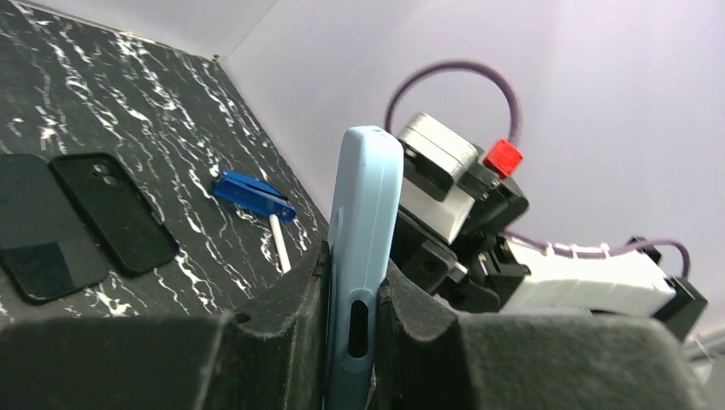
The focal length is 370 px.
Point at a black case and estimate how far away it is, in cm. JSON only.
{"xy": [116, 213], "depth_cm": 40.6}
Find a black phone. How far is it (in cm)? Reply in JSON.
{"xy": [51, 260], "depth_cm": 32.4}
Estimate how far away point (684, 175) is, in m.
0.62
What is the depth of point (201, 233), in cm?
49.5
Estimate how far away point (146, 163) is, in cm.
49.1
